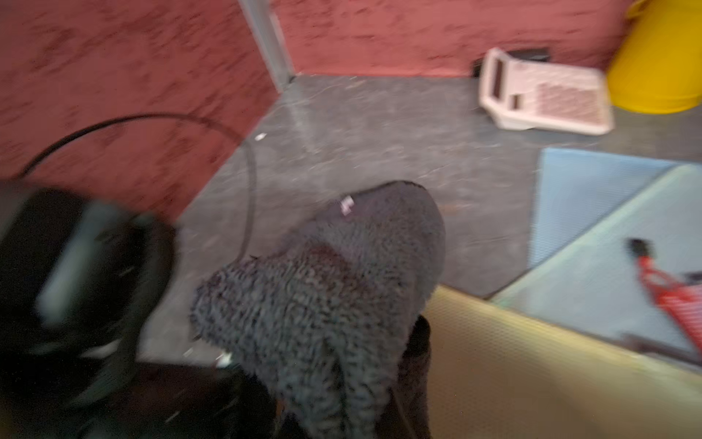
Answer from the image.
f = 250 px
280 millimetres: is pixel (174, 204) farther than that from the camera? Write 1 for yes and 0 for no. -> 1
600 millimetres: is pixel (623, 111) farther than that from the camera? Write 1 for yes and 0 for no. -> 0
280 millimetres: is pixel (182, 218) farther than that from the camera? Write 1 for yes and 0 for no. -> 1
